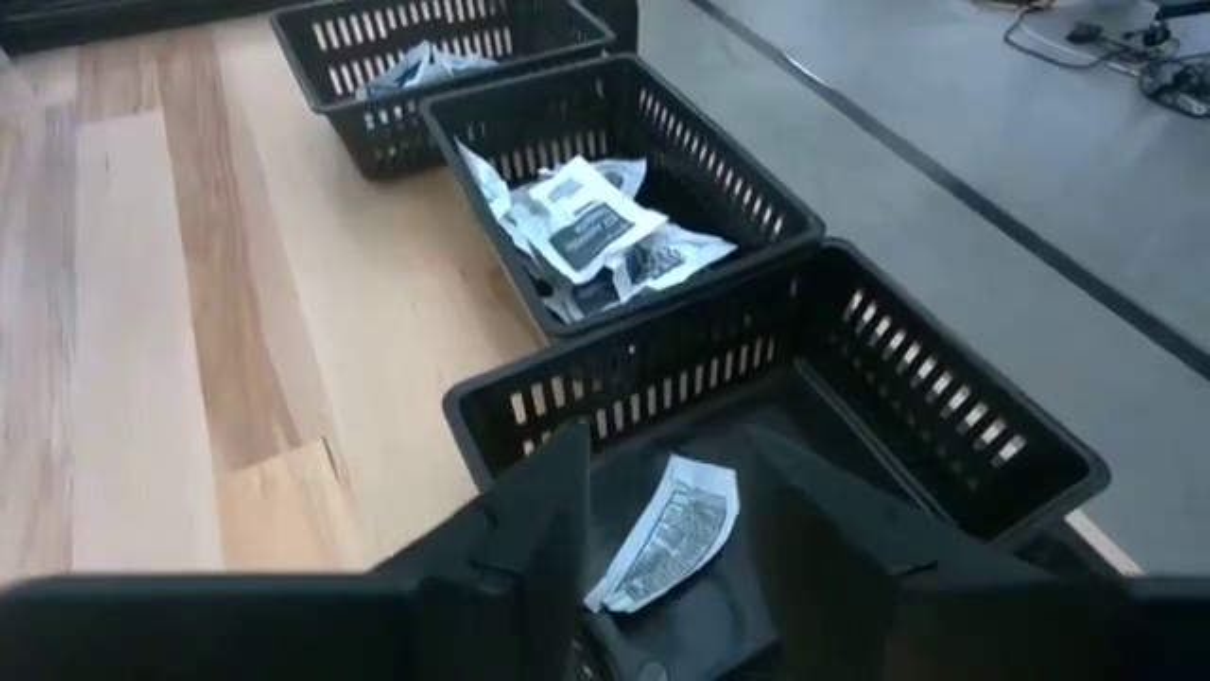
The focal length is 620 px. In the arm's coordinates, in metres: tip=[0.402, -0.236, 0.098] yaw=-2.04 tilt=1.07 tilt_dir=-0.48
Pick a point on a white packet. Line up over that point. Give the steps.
White packet: at (677, 536)
Where the gripper would land: (630, 626)
Offset right in the image ~ 0.015 m
Offset up in the image ~ 0.024 m
Image right, in the arm's axes = (cos(yaw), sin(yaw)) = (cos(-2.04), sin(-2.04)) = (-0.452, -0.892)
Image up, in the arm's axes = (-sin(yaw), cos(yaw)) = (0.892, -0.452)
Move = offset right * image right + offset up * image up = 0.015 * (-0.452, -0.892) + 0.024 * (0.892, -0.452) = (0.015, -0.024) m
New position = tip + move = (0.402, -0.236) + (0.015, -0.024) = (0.417, -0.260) m
Distance to move = sqrt(0.015**2 + (-0.024)**2) = 0.028 m
Already lined up (within 0.02 m)? 0.028 >= 0.02, so no
